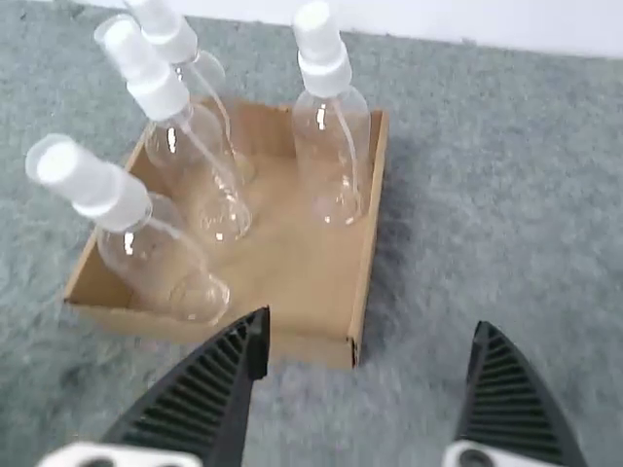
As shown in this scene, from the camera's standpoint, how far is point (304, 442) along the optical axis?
0.745 feet

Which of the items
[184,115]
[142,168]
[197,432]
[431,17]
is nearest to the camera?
[197,432]

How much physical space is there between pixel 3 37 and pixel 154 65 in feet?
1.305

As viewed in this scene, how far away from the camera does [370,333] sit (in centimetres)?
25.0

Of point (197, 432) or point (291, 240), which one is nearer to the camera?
point (197, 432)

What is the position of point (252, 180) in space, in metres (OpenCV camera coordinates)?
(-0.048, -0.038, 0.310)

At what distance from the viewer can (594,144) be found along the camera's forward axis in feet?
0.967

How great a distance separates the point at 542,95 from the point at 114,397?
34.4 cm

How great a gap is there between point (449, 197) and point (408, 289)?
0.071 m

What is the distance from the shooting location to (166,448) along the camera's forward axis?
0.260ft

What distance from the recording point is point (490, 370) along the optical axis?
0.098m

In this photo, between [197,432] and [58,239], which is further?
[58,239]

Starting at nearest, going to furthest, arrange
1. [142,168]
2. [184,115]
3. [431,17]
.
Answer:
[184,115], [142,168], [431,17]

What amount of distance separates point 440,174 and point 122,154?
0.246 metres

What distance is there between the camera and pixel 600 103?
1.017 feet

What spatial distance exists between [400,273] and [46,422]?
21.8 cm

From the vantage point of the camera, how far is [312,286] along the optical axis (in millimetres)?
268

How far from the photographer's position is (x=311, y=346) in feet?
0.742

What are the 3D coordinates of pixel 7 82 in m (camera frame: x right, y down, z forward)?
(-0.299, -0.145, 0.417)

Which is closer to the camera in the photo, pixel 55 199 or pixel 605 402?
pixel 605 402

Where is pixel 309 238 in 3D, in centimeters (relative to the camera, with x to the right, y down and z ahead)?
(-0.8, 0.3, 28.4)

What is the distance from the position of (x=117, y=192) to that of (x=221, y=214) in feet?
0.379

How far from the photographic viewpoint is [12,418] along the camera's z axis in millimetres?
247
